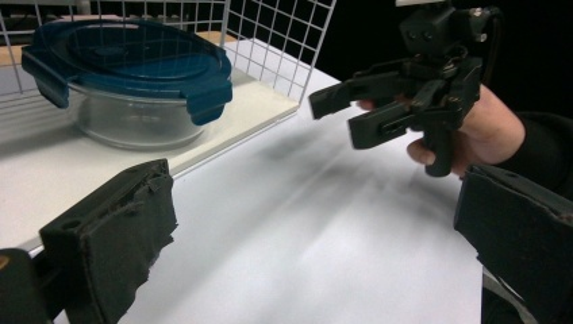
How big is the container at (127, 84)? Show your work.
True span ≈ 14.2 cm
Edges: (37, 83), (231, 83)
Span in the image = 231 - 37 = 194 px
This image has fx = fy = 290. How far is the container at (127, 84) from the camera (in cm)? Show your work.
Distance from the camera = focal length · true span / span in the image = 290 · 14.2 / 194 = 21.2 cm
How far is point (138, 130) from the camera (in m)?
0.235
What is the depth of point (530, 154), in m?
0.272
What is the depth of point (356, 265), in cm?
24.0
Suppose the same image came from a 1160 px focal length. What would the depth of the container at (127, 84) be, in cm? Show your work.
Distance from the camera = focal length · true span / span in the image = 1160 · 14.2 / 194 = 84.9 cm
